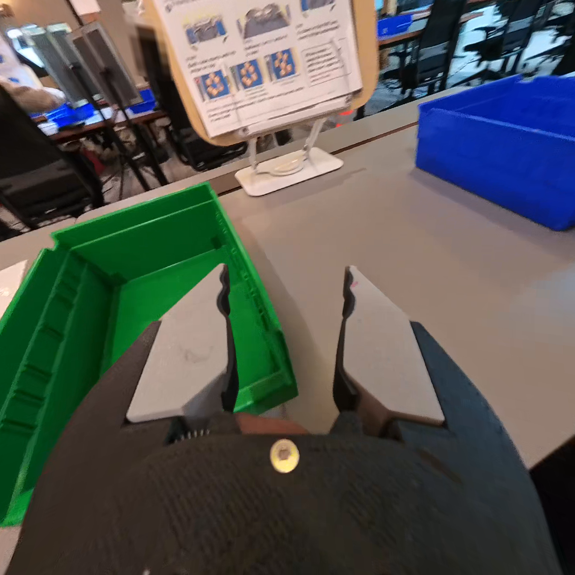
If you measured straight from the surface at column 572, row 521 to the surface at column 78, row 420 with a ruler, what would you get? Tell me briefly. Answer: Approximately 0.420 m.
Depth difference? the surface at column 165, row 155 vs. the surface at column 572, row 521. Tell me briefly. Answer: I'd say 3.053 m.
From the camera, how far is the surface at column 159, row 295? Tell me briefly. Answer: 0.346 m, roughly.
